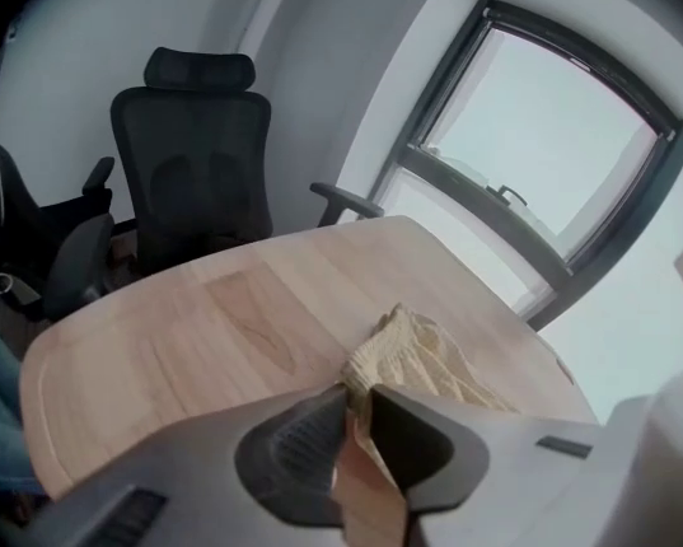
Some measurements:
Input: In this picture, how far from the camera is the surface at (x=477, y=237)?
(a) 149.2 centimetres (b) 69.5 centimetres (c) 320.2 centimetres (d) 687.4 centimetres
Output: (b) 69.5 centimetres
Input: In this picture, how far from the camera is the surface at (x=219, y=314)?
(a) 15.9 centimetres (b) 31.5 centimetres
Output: (a) 15.9 centimetres
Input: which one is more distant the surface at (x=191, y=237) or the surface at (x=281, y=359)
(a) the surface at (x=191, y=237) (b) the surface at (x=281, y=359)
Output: (a) the surface at (x=191, y=237)
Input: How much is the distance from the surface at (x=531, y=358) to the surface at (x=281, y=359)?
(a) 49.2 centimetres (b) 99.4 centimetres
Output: (a) 49.2 centimetres
